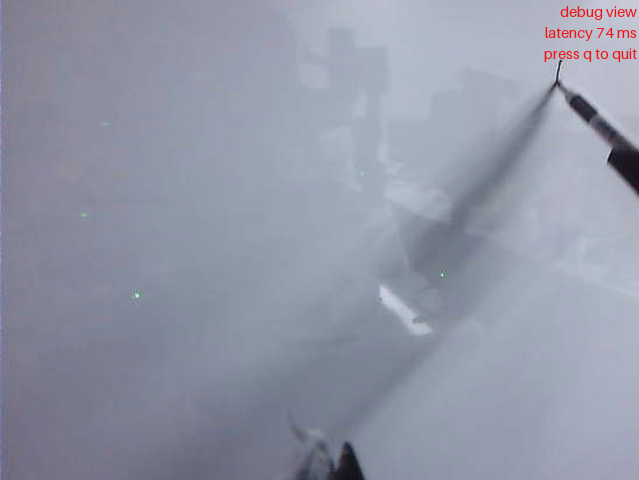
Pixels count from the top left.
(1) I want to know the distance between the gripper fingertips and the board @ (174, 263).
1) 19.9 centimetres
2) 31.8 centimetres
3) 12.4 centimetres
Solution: 2) 31.8 centimetres
